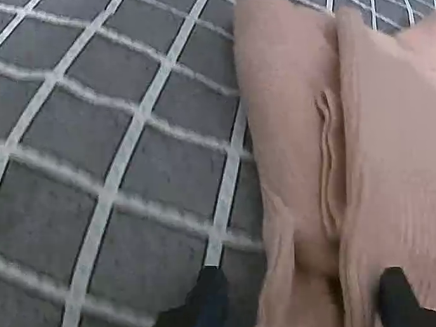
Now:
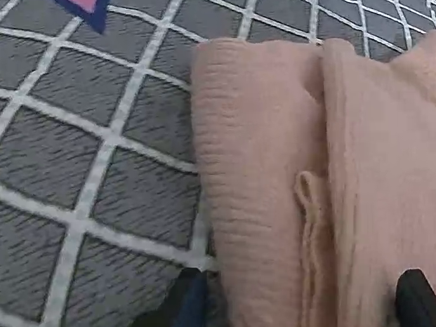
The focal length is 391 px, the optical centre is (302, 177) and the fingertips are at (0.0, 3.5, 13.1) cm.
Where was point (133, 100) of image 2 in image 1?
[186, 39]
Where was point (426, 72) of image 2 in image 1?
[425, 45]
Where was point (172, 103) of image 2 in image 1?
[218, 45]
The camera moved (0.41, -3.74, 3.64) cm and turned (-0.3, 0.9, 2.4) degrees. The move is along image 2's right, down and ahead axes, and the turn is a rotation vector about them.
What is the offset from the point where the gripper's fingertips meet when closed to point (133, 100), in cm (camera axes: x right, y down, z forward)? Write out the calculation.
Match in image 1: (186, 39)
Lens distortion: too large to triangulate
Depth ≈ 14.8 cm
Right of the camera ≈ -7.0 cm
Down from the camera ≈ -3.2 cm
From the fingertips = (right, down, depth) − fingertips = (-7.0, -3.2, 14.8) − (0.0, 3.5, 13.1) = (-7.0, -6.7, 1.7) cm
Would the fingertips close on that exact spot? no
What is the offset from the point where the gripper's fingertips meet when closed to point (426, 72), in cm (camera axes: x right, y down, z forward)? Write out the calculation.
Match in image 1: (425, 45)
Lens distortion: too large to triangulate
Depth ≈ 22.7 cm
Right of the camera ≈ 7.7 cm
Down from the camera ≈ -6.5 cm
From the fingertips = (right, down, depth) − fingertips = (7.7, -6.5, 22.7) − (0.0, 3.5, 13.1) = (7.7, -10.0, 9.6) cm
Would the fingertips close on that exact spot? no
